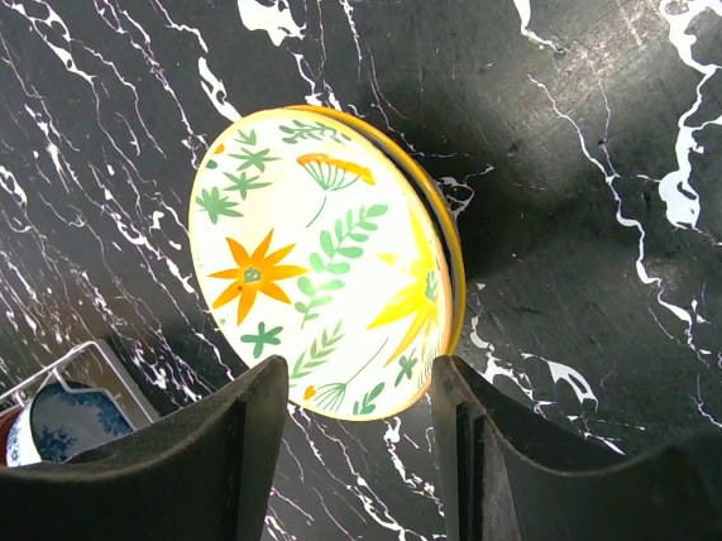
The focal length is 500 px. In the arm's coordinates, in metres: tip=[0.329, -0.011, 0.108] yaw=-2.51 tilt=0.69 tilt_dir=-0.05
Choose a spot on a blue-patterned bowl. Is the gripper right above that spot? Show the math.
Blue-patterned bowl: pixel (72, 417)
Spot straight below the gripper: (479, 265)
Error right in the picture ≈ -0.328 m
Error up in the picture ≈ -0.194 m
Picture right, in the arm's axes = (cos(yaw), sin(yaw)) = (cos(-2.51), sin(-2.51)) = (-0.807, -0.590)
Picture up, in the arm's axes = (-sin(yaw), cos(yaw)) = (0.590, -0.807)
Move = error right × picture right + error up × picture up = -0.328 × (-0.807, -0.590) + (-0.194) × (0.590, -0.807) = (0.150, 0.350) m
New position = tip + move = (0.329, -0.011) + (0.150, 0.350) = (0.479, 0.339) m
Distance to move = √(0.150² + 0.350²) = 0.381 m
Lined up (within 0.02 m)? 0.381 ≥ 0.02, so no
